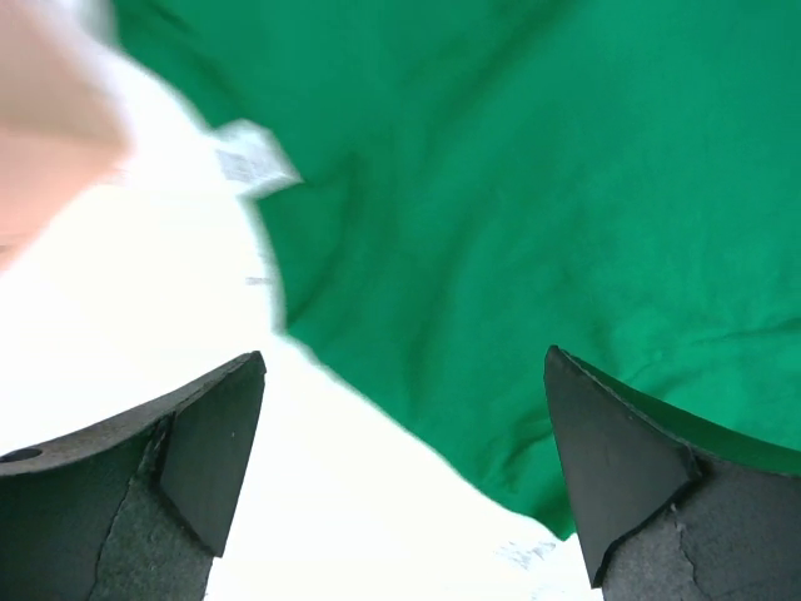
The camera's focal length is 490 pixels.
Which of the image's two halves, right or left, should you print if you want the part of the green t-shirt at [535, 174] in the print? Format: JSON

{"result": "right"}

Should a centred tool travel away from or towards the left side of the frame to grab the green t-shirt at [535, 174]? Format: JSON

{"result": "away from"}

